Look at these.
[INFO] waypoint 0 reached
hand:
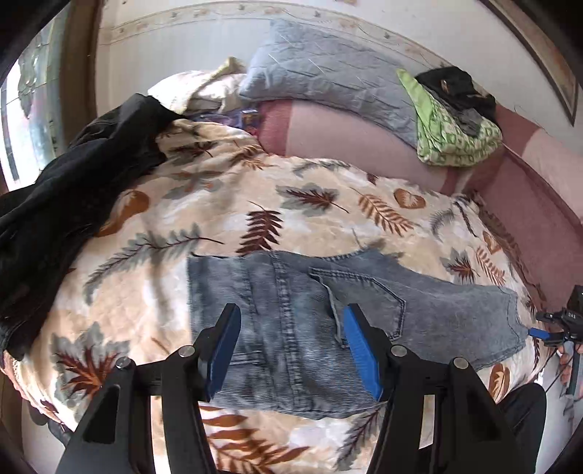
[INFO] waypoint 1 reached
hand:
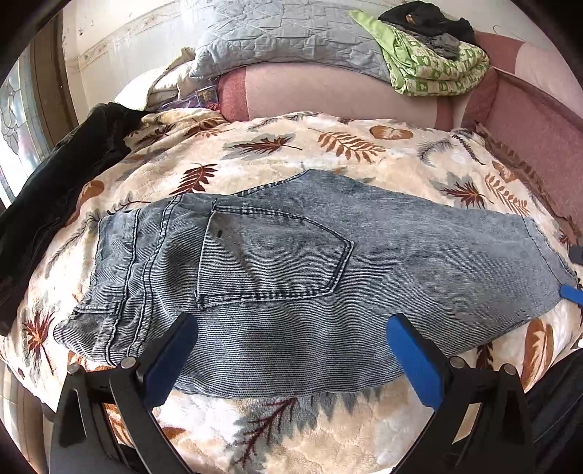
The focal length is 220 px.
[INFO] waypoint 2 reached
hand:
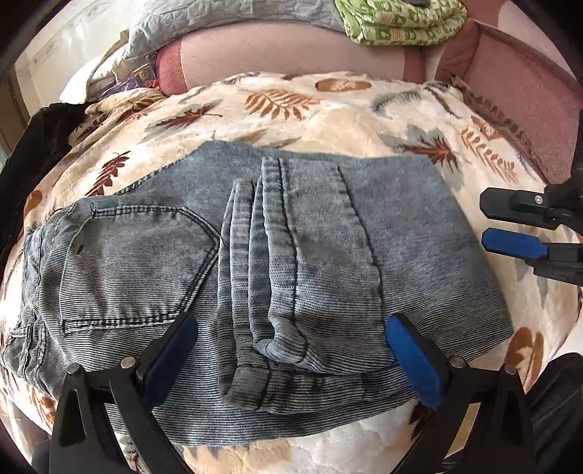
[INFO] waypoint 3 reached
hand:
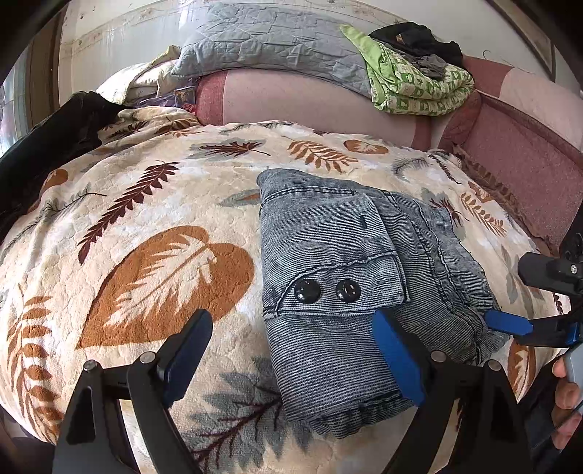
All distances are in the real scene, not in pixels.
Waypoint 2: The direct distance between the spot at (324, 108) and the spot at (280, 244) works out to twenty-two centimetres.
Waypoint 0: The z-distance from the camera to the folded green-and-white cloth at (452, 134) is fifty centimetres.
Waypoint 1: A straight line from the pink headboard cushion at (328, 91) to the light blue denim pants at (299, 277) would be sixty centimetres long.
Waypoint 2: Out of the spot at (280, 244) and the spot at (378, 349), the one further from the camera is the spot at (280, 244).
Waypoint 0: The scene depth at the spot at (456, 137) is fifty centimetres.
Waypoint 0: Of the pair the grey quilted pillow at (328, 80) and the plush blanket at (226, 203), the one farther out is the grey quilted pillow.
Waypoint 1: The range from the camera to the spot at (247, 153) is thirty-seven centimetres.
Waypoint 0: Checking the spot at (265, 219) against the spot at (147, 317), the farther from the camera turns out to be the spot at (265, 219).
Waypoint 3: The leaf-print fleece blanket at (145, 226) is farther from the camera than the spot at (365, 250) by six centimetres.
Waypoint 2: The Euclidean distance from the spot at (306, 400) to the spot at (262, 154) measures eighteen centimetres.
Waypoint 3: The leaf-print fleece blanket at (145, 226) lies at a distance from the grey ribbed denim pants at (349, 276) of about twenty centimetres.
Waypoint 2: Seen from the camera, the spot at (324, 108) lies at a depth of twenty-four centimetres.
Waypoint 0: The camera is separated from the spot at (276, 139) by sixty-two centimetres.
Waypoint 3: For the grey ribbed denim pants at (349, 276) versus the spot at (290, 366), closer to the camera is the spot at (290, 366).
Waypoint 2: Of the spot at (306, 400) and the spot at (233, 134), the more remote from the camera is the spot at (233, 134).
